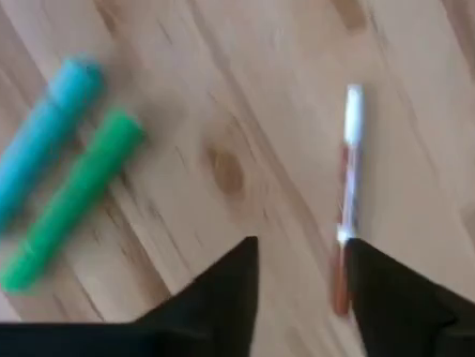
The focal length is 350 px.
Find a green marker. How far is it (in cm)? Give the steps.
Position in the image: (72, 201)
Edges: (10, 291), (131, 118)
Span in the image = √((131 - 10)² + (291 - 118)²) = 211 px
Actual span ≈ 12.7 cm
Depth = focal length · actual span / span in the image = 350 · 12.7 / 211 = 21.1 cm
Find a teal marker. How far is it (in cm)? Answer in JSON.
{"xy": [30, 149], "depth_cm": 19.4}
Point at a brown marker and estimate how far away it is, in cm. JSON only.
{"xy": [346, 193], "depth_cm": 21.1}
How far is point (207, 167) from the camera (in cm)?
20.5
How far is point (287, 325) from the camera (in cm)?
21.9
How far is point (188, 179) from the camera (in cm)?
20.5
